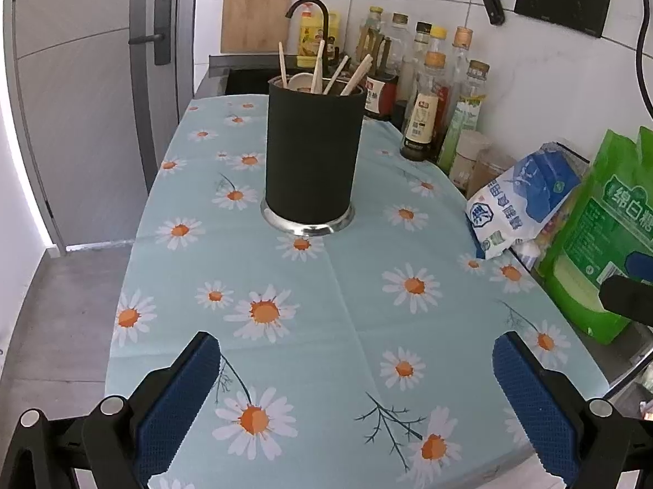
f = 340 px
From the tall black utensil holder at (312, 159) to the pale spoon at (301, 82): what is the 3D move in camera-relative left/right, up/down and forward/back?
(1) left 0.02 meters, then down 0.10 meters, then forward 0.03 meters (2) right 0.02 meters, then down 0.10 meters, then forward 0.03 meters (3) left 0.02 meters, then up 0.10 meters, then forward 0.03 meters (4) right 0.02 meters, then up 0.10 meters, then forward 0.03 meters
3

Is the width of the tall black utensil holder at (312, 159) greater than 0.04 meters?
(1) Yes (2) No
1

